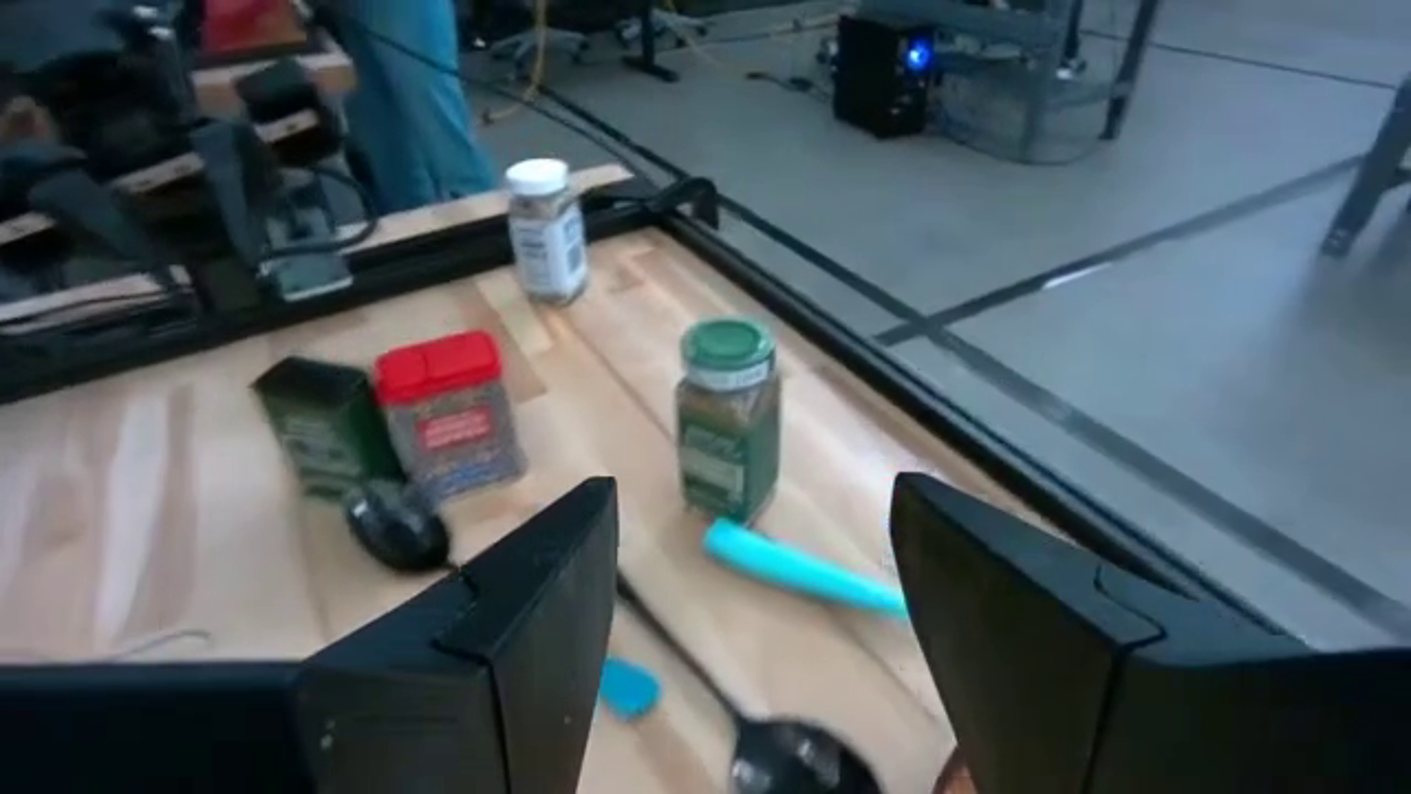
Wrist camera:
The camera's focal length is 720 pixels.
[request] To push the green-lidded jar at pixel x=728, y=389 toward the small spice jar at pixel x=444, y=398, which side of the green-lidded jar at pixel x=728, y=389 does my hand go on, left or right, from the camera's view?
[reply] right
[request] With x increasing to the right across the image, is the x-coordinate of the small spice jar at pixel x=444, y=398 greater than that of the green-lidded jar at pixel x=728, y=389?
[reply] no
